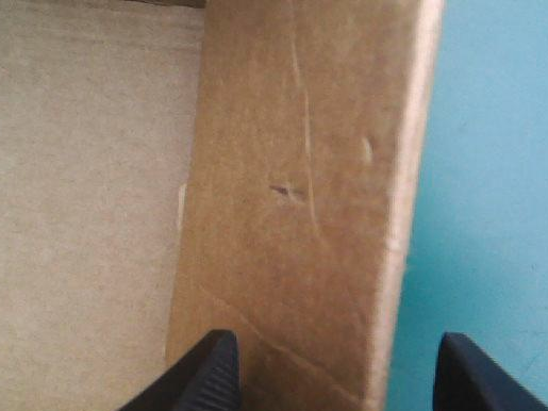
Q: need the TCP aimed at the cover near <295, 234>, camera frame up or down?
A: Up
